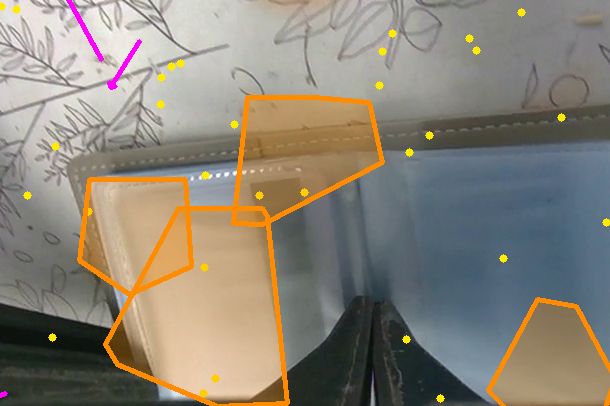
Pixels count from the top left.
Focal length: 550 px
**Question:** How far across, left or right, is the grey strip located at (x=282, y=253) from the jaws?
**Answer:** 2.5 cm left

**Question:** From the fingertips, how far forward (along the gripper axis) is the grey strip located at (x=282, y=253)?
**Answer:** roughly 1.4 cm

